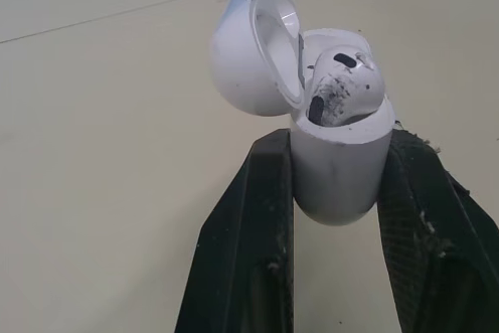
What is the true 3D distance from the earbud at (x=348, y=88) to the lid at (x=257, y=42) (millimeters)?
18mm
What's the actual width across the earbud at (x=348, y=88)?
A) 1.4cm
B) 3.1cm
A)
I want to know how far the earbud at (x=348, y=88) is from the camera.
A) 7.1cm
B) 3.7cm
A)
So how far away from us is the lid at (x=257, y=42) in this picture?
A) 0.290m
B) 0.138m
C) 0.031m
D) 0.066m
D)
